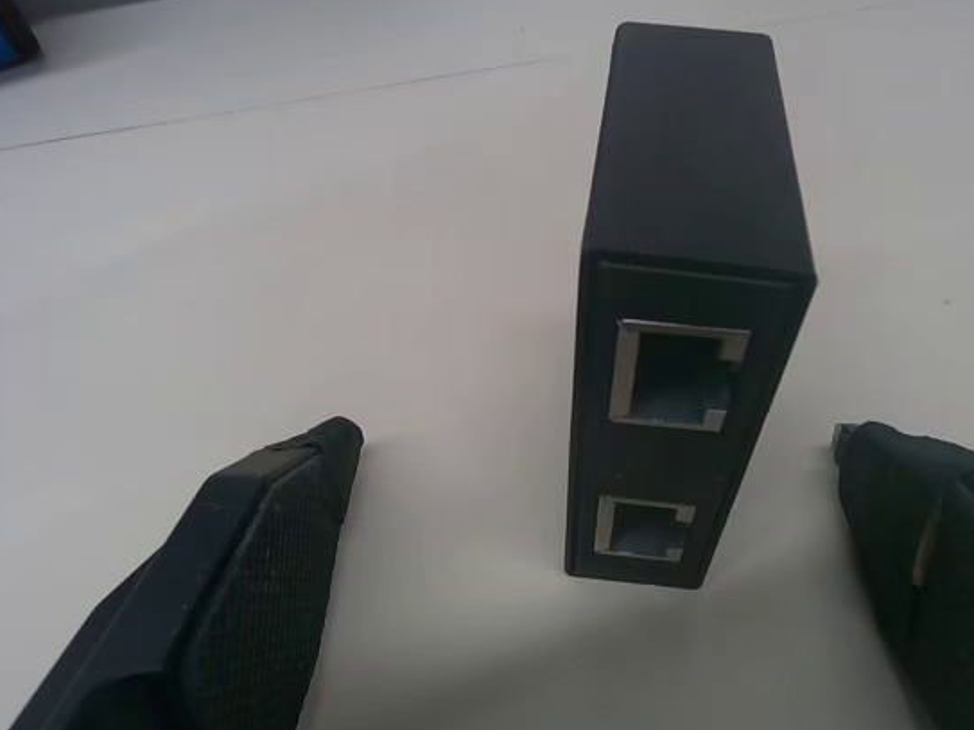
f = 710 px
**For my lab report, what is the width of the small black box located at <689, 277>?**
20 millimetres

